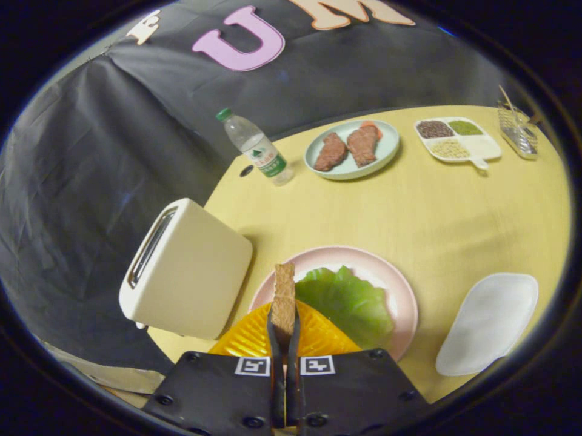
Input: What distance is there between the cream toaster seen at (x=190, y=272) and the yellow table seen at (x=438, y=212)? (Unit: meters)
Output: Close to 0.359 metres.
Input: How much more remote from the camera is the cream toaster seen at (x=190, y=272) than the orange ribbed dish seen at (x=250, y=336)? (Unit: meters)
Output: I'd say 0.152 metres.
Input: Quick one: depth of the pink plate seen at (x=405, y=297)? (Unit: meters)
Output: I'd say 0.172 metres.
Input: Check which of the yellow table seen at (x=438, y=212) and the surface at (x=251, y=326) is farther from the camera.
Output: I think the yellow table seen at (x=438, y=212).
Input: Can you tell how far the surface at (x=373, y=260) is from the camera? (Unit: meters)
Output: That's 0.216 metres.
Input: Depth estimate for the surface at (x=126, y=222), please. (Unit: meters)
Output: About 0.557 metres.
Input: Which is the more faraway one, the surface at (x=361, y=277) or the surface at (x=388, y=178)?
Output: The surface at (x=388, y=178) is the more distant one.
